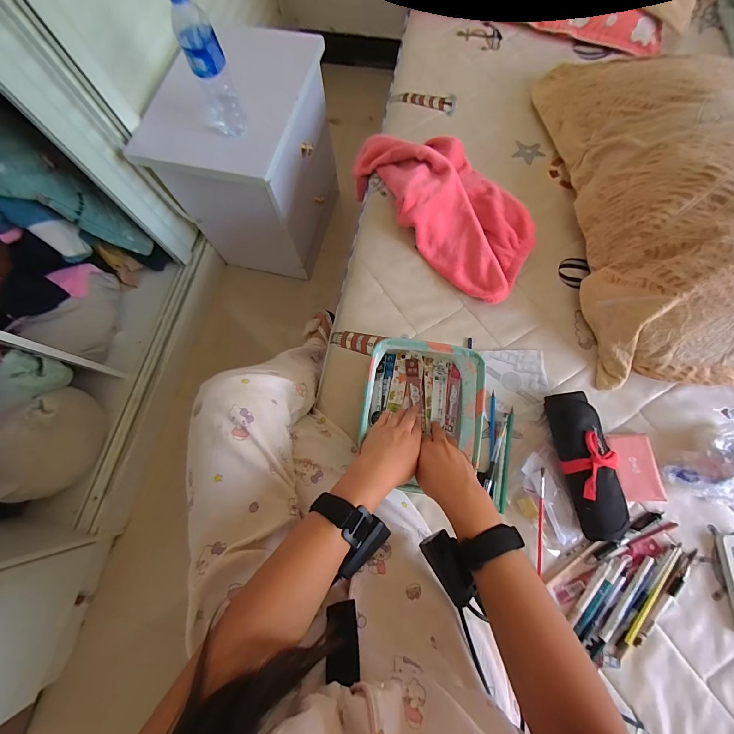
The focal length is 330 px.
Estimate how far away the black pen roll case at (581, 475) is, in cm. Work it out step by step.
Edge pixels: (564, 393), (614, 541)
Actual span ≈ 24.0 cm
Span in pixels = √((614 - 564)² + (541 - 393)²) = 156 px
Depth = focal length · actual span / span in pixels = 330 · 24.0 / 156 = 50.8 cm
